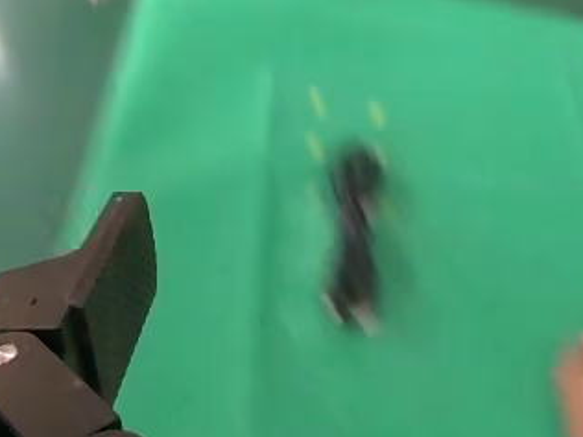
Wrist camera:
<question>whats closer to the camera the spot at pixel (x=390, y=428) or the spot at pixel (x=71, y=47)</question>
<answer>The spot at pixel (x=390, y=428)</answer>
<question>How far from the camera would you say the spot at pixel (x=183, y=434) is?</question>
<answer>21.3 in</answer>
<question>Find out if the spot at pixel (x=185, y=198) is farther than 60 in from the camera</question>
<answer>Nope</answer>
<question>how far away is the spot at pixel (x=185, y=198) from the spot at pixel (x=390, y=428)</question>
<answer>9.3 in</answer>
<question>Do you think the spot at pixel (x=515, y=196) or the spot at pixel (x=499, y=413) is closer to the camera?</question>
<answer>The spot at pixel (x=499, y=413)</answer>
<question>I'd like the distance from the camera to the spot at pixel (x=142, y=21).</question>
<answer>29.7 in</answer>
